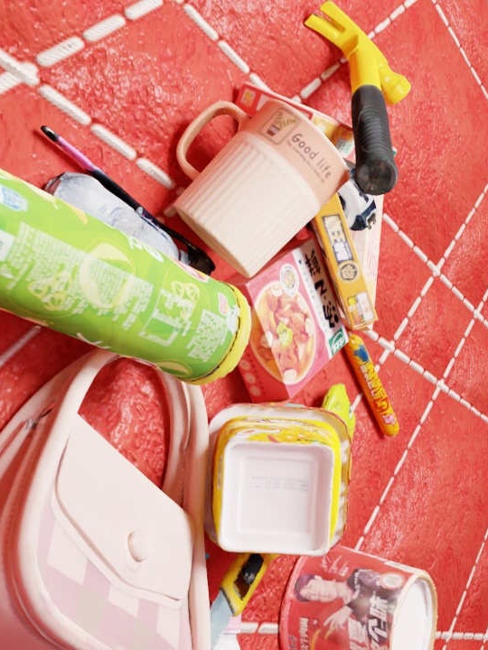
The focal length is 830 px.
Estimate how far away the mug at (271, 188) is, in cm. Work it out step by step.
Edges: (191, 229), (307, 116)
Actual size parallel to the image plane ≈ 11.9 cm
Size in the image = sqrt((307 - 191)^2 + (229 - 116)^2) = 162 px
Distance from the camera = focal length * actual size / size in the image = 830 * 11.9 / 162 = 61.0 cm
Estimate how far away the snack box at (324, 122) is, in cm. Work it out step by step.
Edges: (236, 91), (355, 151)
Actual size parallel to the image plane ≈ 11.6 cm
Size in the image = sqrt((355 - 236)^2 + (151 - 91)^2) = 133 px
Distance from the camera = focal length * actual size / size in the image = 830 * 11.6 / 133 = 72.4 cm
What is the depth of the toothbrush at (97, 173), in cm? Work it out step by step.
Edges: (40, 130), (214, 270)
Actual size parallel to the image plane ≈ 15.5 cm
Size in the image = sqrt((214 - 40)^2 + (270 - 130)^2) = 223 px
Distance from the camera = focal length * actual size / size in the image = 830 * 15.5 / 223 = 57.7 cm
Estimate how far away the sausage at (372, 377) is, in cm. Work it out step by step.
Edges: (348, 334), (393, 435)
Actual size parallel to the image plane ≈ 11.8 cm
Size in the image = sqrt((393 - 348)^2 + (435 - 334)^2) = 111 px
Distance from the camera = focal length * actual size / size in the image = 830 * 11.8 / 111 = 88.2 cm
